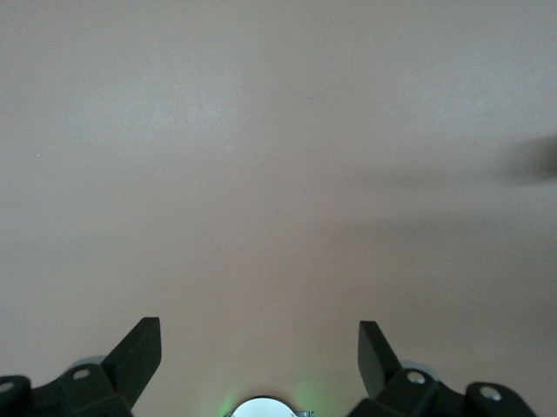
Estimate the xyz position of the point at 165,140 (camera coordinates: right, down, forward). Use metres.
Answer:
(-0.208, -0.130, 0.606)

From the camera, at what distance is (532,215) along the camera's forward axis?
2.060 feet

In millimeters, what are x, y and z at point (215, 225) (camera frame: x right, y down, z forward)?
(-125, 25, 639)

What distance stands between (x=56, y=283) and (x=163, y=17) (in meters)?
0.545

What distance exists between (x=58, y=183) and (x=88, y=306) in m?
0.252

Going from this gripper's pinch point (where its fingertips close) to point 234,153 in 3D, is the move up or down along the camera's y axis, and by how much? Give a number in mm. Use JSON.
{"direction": "up", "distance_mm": 169}

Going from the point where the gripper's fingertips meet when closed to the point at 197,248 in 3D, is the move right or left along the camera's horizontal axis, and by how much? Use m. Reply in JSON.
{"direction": "left", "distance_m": 0.152}

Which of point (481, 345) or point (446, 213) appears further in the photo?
point (481, 345)

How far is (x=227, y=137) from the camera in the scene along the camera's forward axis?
60.4cm

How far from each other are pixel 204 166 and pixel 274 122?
14.9 cm

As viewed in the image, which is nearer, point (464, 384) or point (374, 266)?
point (374, 266)

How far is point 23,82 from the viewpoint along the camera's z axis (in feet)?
1.927

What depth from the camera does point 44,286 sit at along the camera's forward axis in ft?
2.199

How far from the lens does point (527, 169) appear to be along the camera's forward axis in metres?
0.610

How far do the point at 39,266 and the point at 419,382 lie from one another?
2.514 ft

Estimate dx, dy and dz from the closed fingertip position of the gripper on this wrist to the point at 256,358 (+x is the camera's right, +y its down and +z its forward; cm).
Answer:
(-4.2, 24.3, 53.6)

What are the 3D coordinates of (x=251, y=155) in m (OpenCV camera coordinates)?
(-0.054, -0.102, 0.610)

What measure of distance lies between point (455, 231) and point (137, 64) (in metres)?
0.652

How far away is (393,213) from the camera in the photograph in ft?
2.067

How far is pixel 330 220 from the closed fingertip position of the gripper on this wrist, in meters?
0.483

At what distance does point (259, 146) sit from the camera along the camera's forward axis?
0.606m

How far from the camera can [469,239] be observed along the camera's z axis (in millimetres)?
639

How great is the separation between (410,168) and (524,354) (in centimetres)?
46.5

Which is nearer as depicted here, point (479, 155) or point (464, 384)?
point (479, 155)

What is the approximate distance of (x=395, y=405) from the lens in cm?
8.9
